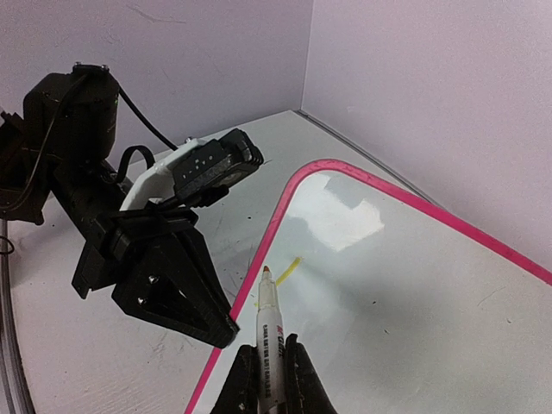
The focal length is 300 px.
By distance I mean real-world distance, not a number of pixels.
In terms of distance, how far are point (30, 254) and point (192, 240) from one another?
1.268 ft

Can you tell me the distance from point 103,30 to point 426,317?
0.565m

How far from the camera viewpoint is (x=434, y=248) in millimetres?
131

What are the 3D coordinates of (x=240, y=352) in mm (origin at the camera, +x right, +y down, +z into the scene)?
(-9, 45, 85)

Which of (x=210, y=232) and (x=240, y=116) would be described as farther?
(x=240, y=116)

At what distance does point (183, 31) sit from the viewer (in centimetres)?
47.4

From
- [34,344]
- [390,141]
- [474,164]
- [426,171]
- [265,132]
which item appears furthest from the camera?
[265,132]

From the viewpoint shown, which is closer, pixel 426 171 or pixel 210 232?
pixel 210 232

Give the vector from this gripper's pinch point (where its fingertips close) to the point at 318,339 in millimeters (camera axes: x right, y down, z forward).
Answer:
(26, 25, 65)

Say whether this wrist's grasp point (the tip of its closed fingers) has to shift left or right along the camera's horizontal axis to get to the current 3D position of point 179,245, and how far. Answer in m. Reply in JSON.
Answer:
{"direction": "left", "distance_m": 0.061}

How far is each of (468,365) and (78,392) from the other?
0.379 metres

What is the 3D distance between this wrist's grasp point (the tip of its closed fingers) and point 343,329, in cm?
7.3

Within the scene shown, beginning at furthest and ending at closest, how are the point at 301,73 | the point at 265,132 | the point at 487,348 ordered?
1. the point at 301,73
2. the point at 265,132
3. the point at 487,348

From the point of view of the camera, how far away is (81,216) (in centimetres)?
18.8

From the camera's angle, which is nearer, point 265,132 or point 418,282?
point 418,282

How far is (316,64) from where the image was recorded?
0.673 metres

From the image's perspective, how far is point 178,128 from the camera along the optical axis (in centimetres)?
60.5

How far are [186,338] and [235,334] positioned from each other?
17.7 centimetres

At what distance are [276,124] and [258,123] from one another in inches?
1.70

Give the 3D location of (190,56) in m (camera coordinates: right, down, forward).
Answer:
(-0.156, -0.296, 0.517)

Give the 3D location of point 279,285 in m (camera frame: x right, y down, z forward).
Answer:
(0.006, 0.045, 0.168)

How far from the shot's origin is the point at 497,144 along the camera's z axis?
1.296 feet

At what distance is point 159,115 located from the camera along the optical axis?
0.556 metres

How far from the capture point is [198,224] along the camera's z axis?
1.479 ft

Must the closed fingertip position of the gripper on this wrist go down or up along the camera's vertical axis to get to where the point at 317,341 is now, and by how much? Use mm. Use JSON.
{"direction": "down", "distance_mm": 26}

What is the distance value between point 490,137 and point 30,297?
2.540 feet

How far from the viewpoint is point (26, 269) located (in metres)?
0.355
